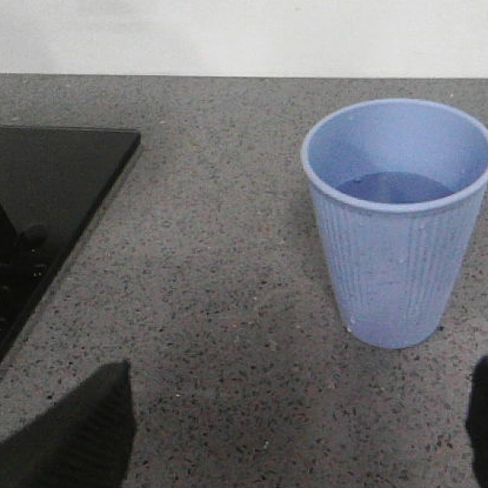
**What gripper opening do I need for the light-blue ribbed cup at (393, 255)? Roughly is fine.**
3 inches

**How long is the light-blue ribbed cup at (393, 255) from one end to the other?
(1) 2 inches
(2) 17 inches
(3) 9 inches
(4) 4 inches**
4

